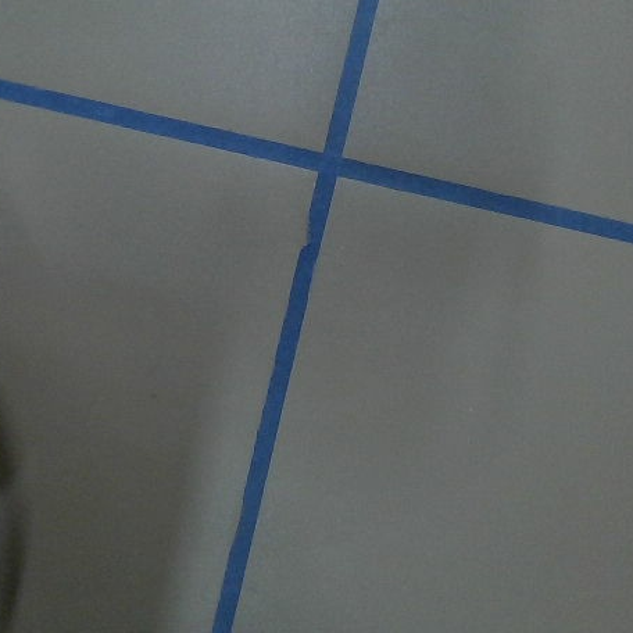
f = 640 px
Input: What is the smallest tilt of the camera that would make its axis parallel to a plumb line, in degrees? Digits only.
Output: 3
